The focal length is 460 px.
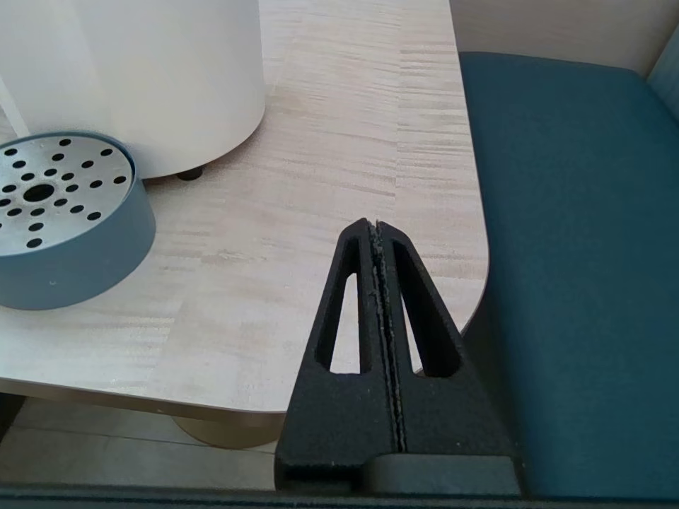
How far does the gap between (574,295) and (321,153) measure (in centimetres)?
45.9

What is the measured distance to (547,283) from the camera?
2.174 feet

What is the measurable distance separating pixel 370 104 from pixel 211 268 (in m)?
0.246

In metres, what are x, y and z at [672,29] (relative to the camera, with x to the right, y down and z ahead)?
(0.818, -0.554, 1.117)

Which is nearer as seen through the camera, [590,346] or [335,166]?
[335,166]

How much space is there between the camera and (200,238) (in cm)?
31.9

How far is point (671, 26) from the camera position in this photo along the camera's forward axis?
1113 mm

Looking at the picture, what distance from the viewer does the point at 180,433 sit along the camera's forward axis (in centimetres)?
100.4

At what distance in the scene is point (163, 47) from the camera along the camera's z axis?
0.920ft

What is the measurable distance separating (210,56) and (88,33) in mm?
73

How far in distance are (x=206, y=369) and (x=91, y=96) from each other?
0.194 m

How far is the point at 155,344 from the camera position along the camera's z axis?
0.260 m

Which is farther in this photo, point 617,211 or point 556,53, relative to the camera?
point 556,53

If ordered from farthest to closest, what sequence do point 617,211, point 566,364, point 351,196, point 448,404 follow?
point 617,211 > point 566,364 > point 351,196 > point 448,404

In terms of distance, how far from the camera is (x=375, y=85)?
0.479 m

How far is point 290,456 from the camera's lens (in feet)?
0.218

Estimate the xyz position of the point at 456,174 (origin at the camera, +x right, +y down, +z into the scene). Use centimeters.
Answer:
(9.7, -6.6, 37.9)

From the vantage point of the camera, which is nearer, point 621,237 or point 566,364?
point 566,364

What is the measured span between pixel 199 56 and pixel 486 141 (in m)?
0.731

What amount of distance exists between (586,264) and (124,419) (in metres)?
0.999

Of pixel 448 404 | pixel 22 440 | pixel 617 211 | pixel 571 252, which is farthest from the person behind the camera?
pixel 22 440

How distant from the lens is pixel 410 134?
417 mm

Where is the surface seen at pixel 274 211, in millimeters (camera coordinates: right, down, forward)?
(-49, -33, 341)
